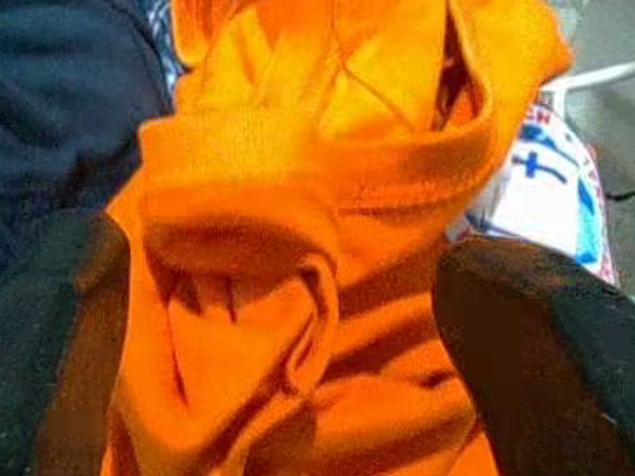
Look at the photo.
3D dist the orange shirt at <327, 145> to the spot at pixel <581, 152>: 14.6cm
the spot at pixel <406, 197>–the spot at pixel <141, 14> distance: 12.9cm
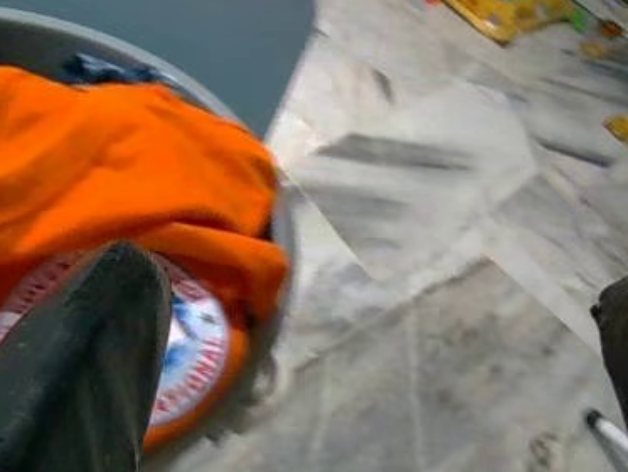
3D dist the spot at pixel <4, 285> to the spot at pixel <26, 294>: 0.7cm
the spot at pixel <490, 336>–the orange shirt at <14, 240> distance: 98.2cm
